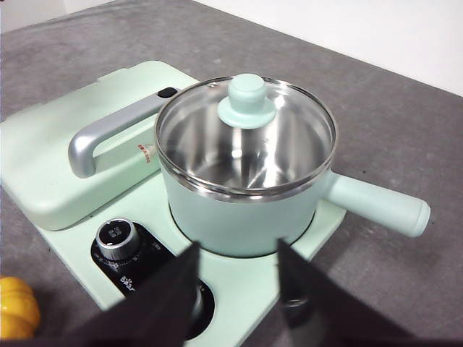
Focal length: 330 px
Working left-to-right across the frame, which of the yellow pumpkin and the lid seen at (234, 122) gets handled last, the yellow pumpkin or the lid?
The lid
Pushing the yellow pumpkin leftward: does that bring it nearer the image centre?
No
